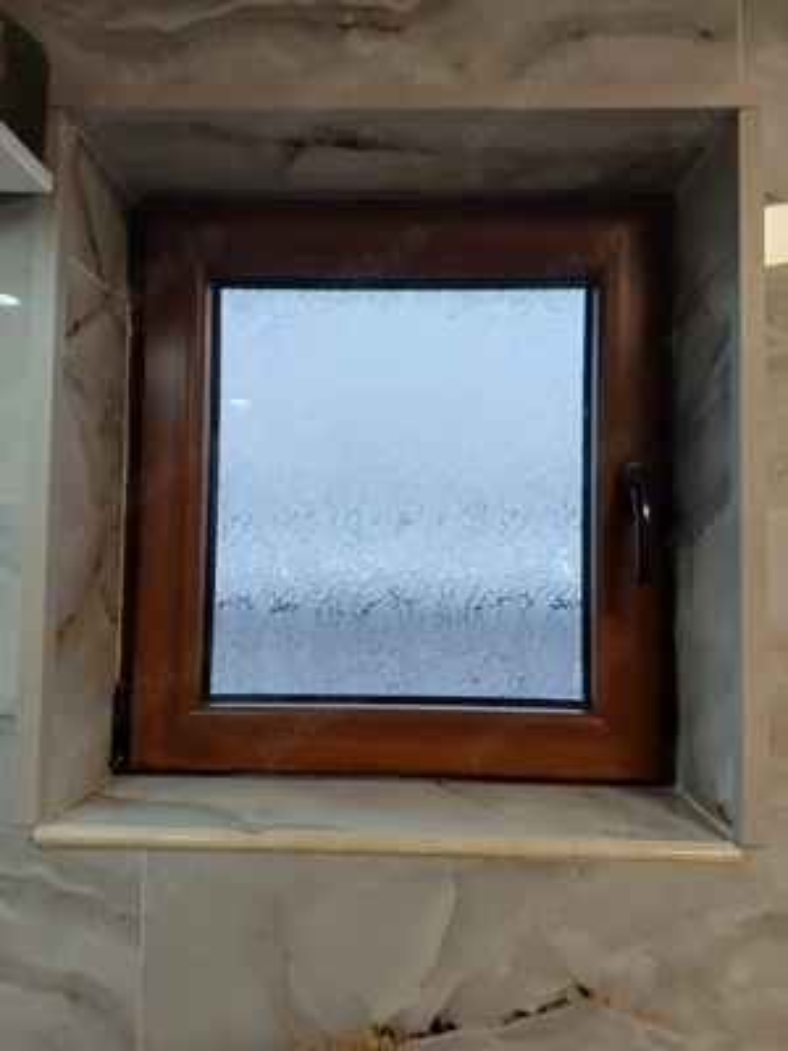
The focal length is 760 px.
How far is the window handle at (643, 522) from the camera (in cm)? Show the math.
Endpoints: (628, 462), (648, 583)
Actual size ≈ 14.2 cm
Apparent size = sqrt((648 - 628)^2 + (583 - 462)^2) = 123 px
Depth = focal length * actual size / apparent size = 760 * 14.2 / 123 = 87.7 cm
